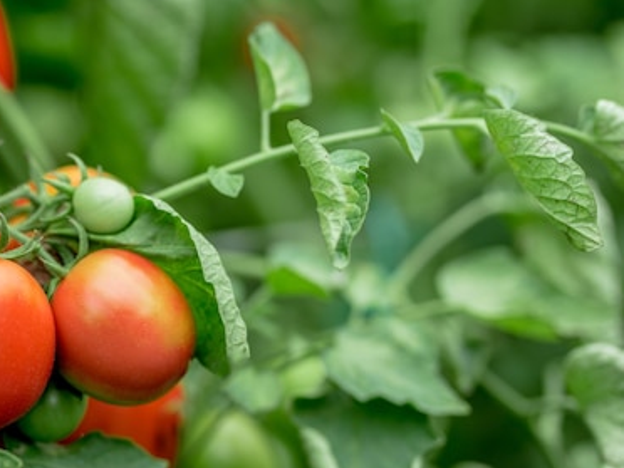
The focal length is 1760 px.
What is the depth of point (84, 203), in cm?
62.4
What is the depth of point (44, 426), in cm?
63.7
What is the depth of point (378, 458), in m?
0.726
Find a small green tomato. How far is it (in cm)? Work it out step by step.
Position in the image: (103, 205)
Endpoints: (74, 197), (135, 212)
Size in pixels = √((135 − 74)² + (212 − 197)²) = 63 px
Real size ≈ 2.2 cm
Distance = focal length × real size / size in pixels = 1760 × 2.2 / 63 = 61.5 cm
